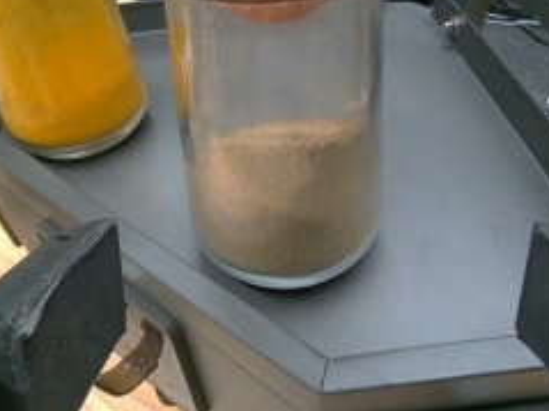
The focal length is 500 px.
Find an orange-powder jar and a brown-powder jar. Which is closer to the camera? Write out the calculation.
Orange-powder jar: at (49, 40), depth ≈ 18.0 cm
Brown-powder jar: at (279, 118), depth ≈ 11.9 cm
Depths: 11.9 < 18.0
Closer: brown-powder jar
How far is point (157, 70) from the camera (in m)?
0.262
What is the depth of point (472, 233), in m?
0.173
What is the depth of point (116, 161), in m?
0.213
